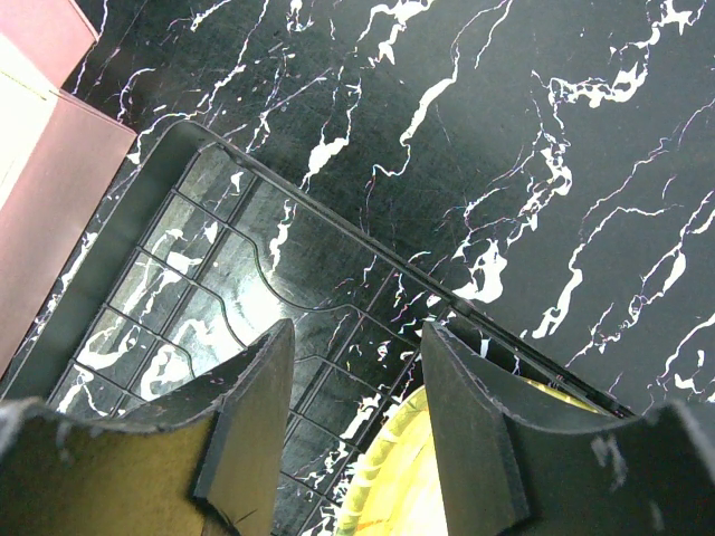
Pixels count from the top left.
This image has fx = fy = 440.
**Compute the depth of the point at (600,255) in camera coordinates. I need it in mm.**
about 281 mm

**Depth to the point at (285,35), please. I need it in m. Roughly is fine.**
about 0.25 m

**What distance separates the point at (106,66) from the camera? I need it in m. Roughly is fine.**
about 0.24 m

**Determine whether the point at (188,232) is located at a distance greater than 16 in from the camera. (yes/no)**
no

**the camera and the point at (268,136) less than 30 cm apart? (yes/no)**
yes

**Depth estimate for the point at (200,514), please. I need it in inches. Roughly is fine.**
about 3 in

